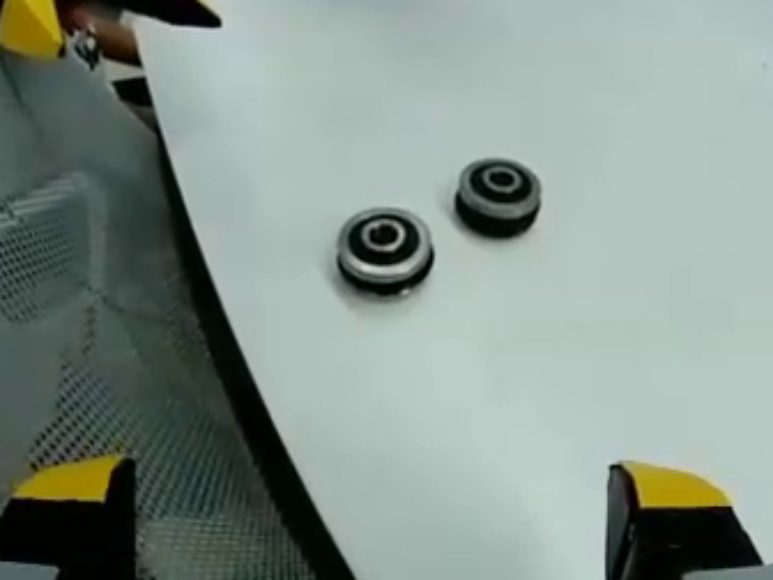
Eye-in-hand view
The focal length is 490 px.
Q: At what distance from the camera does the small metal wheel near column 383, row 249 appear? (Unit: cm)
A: 20.8cm
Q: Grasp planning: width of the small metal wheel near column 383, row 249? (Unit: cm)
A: 4.0cm
